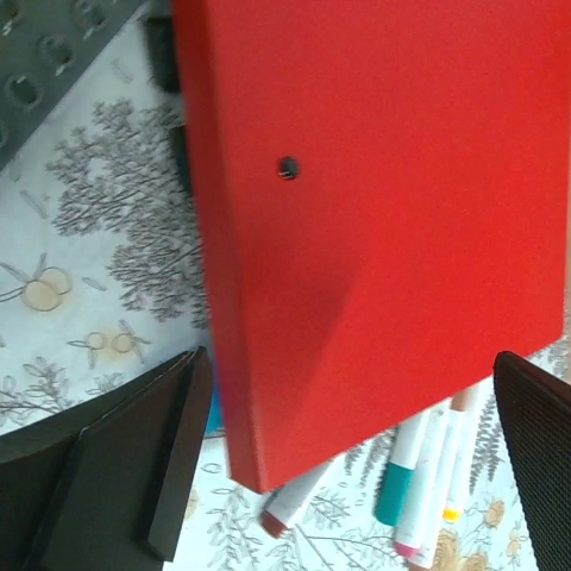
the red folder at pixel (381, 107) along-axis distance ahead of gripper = 100 mm
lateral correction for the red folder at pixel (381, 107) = right
